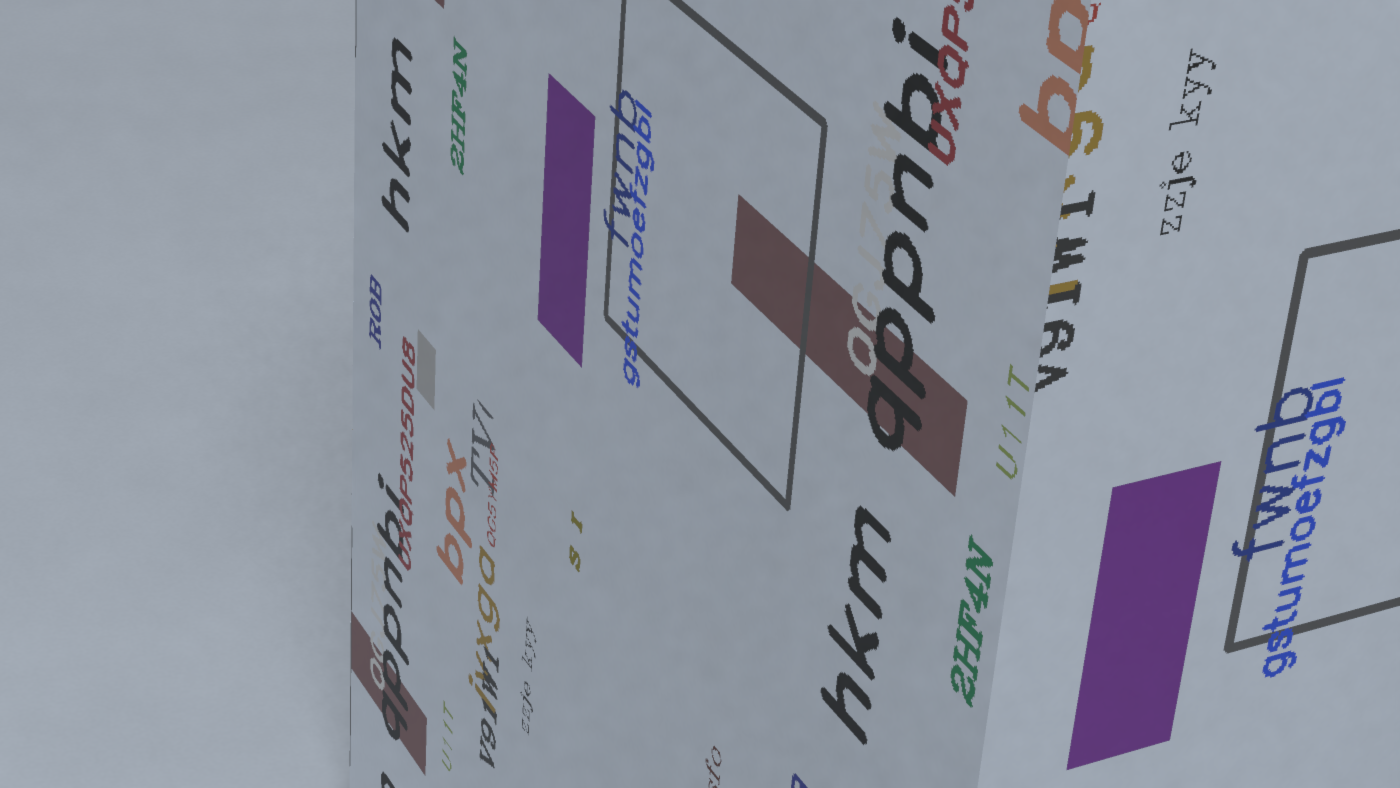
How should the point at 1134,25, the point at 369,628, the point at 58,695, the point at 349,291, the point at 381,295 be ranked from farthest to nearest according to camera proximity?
1. the point at 349,291
2. the point at 58,695
3. the point at 369,628
4. the point at 381,295
5. the point at 1134,25

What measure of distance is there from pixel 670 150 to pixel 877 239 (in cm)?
4.2

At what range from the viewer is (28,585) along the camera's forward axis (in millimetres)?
505

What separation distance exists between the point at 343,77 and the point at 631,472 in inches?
14.64

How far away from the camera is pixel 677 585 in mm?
328

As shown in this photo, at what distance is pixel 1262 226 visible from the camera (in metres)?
0.258

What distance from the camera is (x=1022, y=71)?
9.72 inches

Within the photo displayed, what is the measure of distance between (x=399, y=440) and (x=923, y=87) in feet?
0.509

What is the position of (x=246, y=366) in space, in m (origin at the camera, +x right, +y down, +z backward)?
(-0.088, -0.005, -0.572)

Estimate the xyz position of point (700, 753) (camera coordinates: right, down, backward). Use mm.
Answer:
(0, 40, -331)

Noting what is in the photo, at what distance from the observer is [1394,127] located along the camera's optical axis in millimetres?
260

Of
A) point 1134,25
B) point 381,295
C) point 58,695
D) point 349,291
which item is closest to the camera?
point 1134,25

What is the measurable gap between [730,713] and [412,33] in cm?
10.0

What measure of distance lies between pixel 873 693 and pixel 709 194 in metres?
0.054

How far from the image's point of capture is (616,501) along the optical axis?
1.113 ft

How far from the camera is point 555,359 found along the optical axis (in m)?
0.347

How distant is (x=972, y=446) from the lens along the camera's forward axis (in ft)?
0.872

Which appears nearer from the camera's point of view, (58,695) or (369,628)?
(369,628)

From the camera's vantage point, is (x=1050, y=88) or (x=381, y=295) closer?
(x=1050, y=88)

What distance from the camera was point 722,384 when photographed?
0.309m

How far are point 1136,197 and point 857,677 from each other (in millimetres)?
67

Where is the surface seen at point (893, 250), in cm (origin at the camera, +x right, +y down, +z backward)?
(1.8, -1.3, -27.2)

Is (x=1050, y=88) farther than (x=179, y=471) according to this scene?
No
